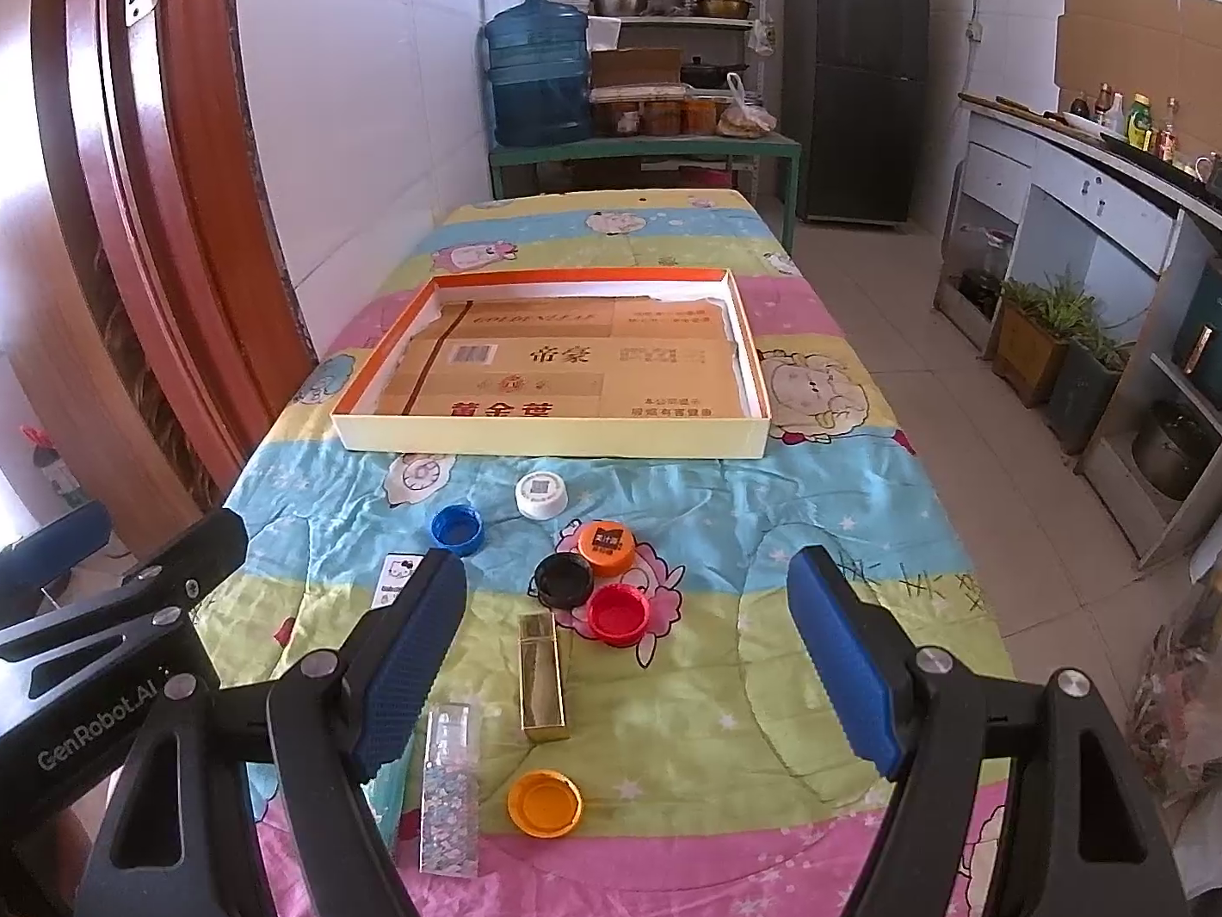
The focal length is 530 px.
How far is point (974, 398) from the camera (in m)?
1.224
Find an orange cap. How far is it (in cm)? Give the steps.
Position in the image: (604, 541)
Endpoints: (577, 549), (634, 549)
Apparent size = 634 - 577 = 57 px
Real size ~ 3.0 cm
Depth = focal length * real size / apparent size = 530 * 3.0 / 57 = 27.9 cm
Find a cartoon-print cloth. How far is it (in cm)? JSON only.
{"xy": [729, 801], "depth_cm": 17.4}
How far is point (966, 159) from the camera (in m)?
1.269
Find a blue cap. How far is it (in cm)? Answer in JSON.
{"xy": [456, 529], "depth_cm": 29.3}
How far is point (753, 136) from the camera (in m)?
1.240
